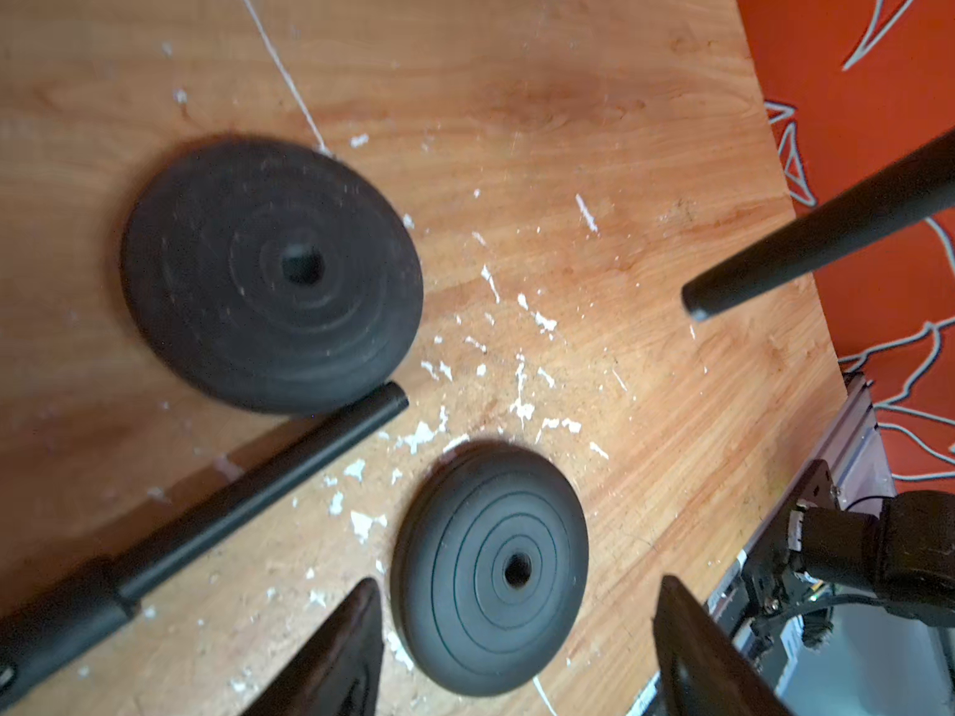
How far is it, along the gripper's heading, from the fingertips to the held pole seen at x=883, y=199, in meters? Approx. 0.06 m.
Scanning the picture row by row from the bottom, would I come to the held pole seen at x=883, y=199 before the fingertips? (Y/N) N.
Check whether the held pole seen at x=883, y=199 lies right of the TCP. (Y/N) Y
